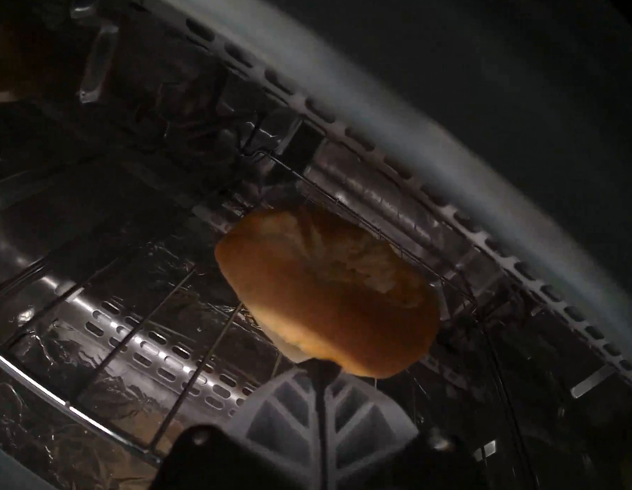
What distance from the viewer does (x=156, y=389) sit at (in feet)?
0.549

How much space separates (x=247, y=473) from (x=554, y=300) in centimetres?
11.2

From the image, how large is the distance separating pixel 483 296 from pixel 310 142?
24.4 centimetres

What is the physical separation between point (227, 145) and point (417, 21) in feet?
0.942

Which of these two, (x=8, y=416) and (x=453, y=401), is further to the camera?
(x=453, y=401)

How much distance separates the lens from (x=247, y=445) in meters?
0.069

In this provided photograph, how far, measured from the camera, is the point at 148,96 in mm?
138

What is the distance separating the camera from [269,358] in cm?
21.0

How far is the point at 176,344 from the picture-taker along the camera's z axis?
17.4 centimetres

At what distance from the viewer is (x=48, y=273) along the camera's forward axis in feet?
0.479

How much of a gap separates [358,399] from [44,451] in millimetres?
132

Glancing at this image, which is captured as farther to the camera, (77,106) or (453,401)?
(453,401)

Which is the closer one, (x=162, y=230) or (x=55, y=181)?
(x=55, y=181)

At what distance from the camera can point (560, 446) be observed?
196mm

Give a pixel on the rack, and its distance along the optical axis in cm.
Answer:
[108,358], 16.1 cm

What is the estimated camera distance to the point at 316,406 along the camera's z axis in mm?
88

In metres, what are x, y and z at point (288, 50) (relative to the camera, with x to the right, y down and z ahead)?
(-0.003, -0.021, 0.036)

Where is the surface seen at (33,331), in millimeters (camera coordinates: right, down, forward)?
(-139, 40, 148)
